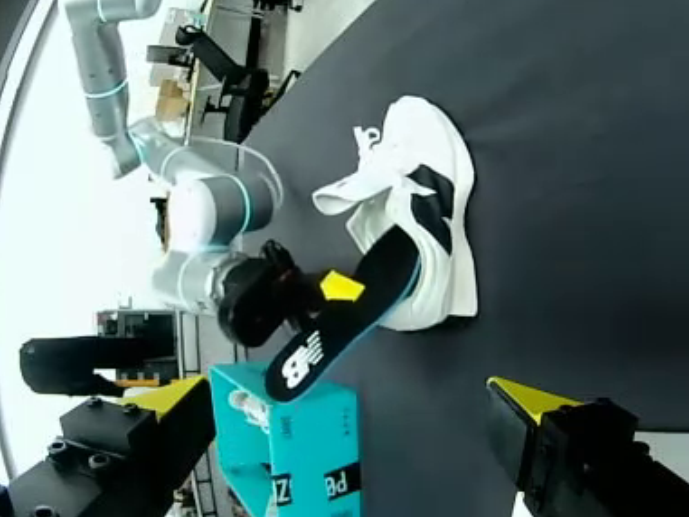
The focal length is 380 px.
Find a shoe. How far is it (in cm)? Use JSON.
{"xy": [411, 181], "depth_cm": 40.6}
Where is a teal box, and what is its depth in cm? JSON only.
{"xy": [302, 465], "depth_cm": 51.4}
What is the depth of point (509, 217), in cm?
38.0
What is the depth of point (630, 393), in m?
0.246
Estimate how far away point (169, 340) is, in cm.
255.3
